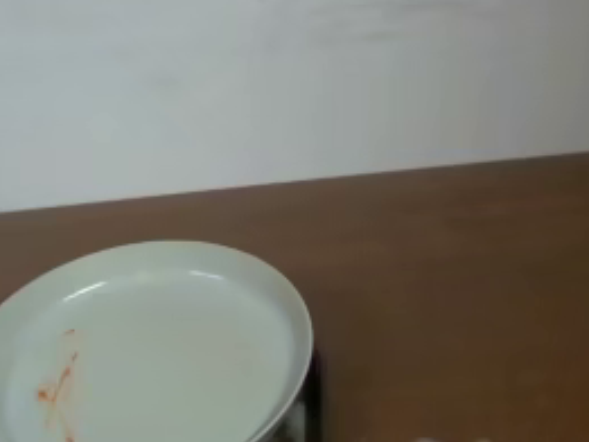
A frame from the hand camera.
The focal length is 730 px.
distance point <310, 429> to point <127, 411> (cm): 9.3
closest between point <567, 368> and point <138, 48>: point <567, 368>
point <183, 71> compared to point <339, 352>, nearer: point <339, 352>
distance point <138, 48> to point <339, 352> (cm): 31.1
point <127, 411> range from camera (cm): 36.1
